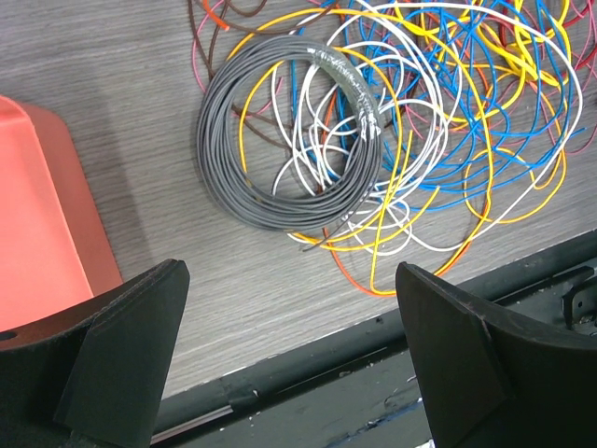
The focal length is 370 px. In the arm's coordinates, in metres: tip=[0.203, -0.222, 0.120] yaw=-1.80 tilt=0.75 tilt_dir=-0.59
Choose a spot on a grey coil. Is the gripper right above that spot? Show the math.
Grey coil: at (256, 207)
Going straight down, the gripper lands at: (244, 226)
Offset right in the image ≈ 0.006 m
Offset up in the image ≈ 0.014 m
Image right, in the arm's axes = (cos(yaw), sin(yaw)) = (cos(-1.80), sin(-1.80)) = (-0.227, -0.974)
Image up, in the arm's axes = (-sin(yaw), cos(yaw)) = (0.974, -0.227)
Move = offset right · image right + offset up · image up = 0.006 · (-0.227, -0.974) + 0.014 · (0.974, -0.227) = (0.012, -0.009) m
Goal = tip + move = (0.203, -0.222) + (0.012, -0.009) = (0.215, -0.231) m
Distance to move = √(0.012² + (-0.009)²) = 0.015 m
Lined up (within 0.02 m)? 0.015 < 0.02, so yes
